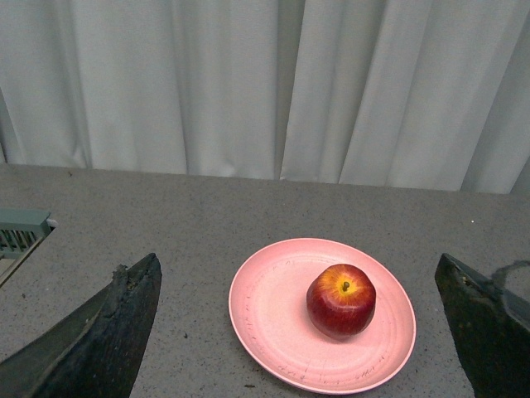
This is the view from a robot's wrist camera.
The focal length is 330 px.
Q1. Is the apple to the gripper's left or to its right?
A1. Right.

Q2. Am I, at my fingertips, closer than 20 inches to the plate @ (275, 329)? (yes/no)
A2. Yes.

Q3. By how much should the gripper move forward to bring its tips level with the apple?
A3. Roughly 7.2 inches.

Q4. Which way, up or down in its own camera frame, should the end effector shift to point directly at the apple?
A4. Down.

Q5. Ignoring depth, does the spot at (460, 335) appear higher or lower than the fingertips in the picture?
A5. Lower.

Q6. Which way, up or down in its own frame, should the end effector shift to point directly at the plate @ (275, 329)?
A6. Down.

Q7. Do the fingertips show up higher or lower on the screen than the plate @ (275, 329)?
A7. Higher.

